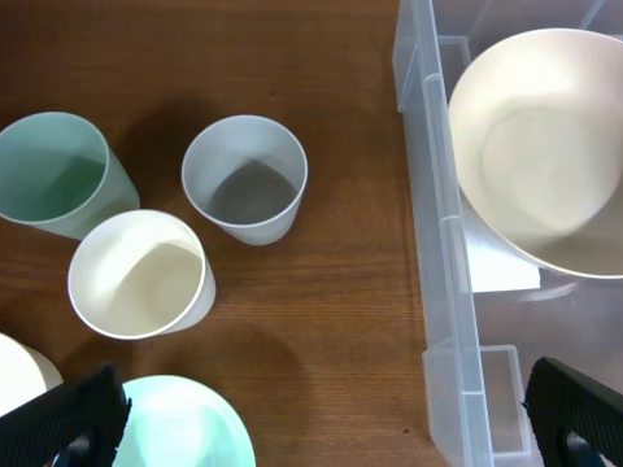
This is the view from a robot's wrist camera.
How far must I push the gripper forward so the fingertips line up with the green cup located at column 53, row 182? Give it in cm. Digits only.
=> 22
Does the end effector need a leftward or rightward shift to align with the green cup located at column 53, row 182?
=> left
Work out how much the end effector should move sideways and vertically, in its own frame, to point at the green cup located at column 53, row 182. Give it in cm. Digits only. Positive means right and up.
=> [-21, -3]
